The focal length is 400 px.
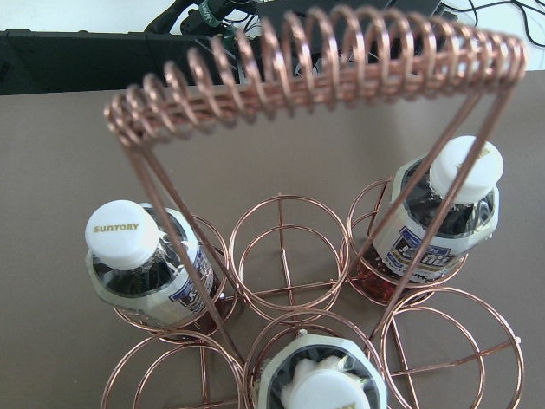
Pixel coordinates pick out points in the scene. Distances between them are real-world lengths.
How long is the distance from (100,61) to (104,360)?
376mm

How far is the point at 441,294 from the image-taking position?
0.381m

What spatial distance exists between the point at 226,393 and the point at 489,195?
265mm

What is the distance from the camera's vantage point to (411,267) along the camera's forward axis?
182 millimetres

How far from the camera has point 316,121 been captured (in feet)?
1.577

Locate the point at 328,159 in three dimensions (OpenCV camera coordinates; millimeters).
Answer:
(64, -50, 455)

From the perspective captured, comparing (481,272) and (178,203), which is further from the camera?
(481,272)

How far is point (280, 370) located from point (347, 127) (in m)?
0.344

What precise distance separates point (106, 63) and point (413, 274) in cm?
46.8

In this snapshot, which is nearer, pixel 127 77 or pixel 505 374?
pixel 505 374

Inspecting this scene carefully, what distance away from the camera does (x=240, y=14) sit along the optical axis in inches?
25.29

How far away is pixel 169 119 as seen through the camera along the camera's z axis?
0.085 meters

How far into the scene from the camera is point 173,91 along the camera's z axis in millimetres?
84

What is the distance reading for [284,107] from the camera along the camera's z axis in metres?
0.085

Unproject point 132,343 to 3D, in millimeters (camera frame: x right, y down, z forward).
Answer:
(-130, 129, 372)

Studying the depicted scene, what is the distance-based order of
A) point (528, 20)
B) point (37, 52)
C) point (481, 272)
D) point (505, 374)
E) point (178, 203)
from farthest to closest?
1. point (528, 20)
2. point (37, 52)
3. point (481, 272)
4. point (505, 374)
5. point (178, 203)

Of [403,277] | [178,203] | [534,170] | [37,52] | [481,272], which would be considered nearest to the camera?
[178,203]

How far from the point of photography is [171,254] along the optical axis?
21.4 cm

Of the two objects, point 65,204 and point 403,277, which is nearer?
point 403,277

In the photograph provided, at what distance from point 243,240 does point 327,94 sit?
33.9 centimetres

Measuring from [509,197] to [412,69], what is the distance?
0.404 metres

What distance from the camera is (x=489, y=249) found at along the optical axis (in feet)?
1.308

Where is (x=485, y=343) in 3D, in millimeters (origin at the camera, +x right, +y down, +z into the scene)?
(191, 125, 359)
